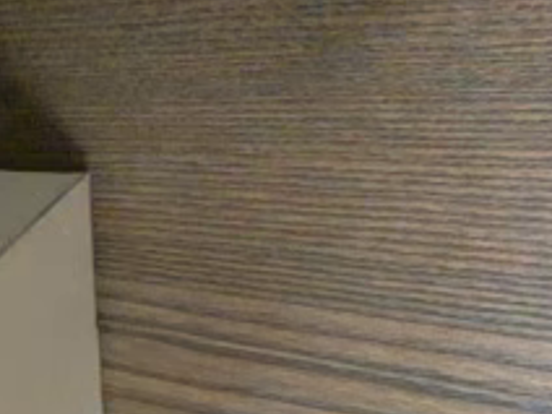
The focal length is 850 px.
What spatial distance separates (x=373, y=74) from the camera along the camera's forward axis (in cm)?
19.0

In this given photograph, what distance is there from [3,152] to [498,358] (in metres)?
0.14

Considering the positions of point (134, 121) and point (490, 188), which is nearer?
point (490, 188)

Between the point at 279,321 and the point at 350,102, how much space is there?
58mm

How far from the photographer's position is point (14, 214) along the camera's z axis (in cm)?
19.6

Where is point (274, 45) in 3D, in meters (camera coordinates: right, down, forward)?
(-0.001, -0.036, 0.197)

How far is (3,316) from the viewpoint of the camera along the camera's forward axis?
0.576 feet

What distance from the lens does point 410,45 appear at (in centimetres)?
18.5

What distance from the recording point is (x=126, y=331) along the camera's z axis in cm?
23.4

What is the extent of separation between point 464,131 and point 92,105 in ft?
0.31

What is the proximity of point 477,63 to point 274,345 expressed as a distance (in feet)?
0.28

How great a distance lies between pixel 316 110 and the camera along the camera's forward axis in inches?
7.74

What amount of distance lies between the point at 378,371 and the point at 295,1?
0.09 metres

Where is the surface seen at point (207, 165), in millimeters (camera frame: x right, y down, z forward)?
(-18, -10, 211)

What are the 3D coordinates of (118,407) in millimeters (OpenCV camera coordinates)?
(-47, 59, 242)

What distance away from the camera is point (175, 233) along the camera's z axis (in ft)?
0.72

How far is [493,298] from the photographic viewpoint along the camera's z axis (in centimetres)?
19.1

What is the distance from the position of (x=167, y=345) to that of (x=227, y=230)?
4.0cm

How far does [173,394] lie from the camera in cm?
23.3
